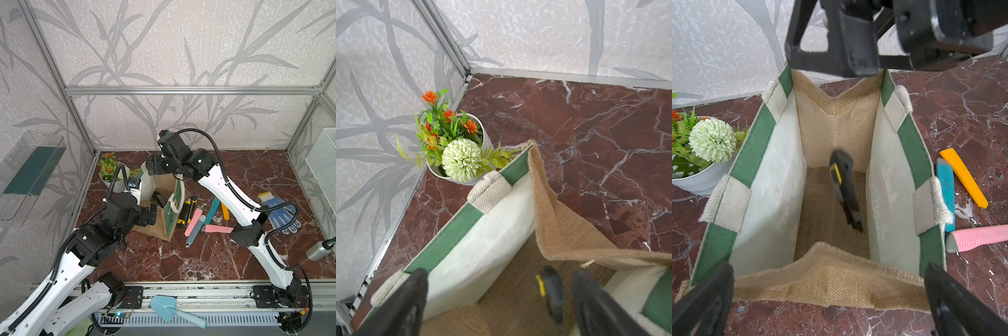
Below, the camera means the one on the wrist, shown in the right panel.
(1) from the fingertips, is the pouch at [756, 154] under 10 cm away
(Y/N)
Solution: N
